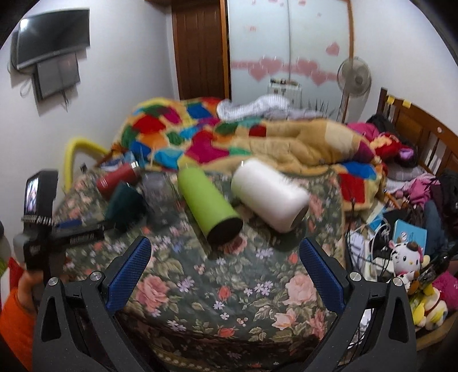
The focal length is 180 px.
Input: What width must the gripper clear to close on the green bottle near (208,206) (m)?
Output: Probably around 0.062 metres.
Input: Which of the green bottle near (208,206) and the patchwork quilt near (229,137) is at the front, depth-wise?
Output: The green bottle, I think.
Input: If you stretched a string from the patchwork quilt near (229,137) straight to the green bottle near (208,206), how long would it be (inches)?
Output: roughly 21.8 inches
